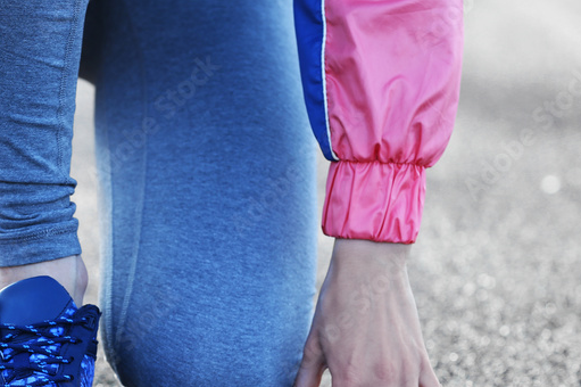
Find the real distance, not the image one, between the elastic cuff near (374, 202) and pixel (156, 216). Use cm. 21.9
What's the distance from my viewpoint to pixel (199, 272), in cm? 117.7
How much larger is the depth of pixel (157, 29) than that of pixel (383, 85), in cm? 20.3
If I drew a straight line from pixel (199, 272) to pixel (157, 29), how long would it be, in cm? 22.0
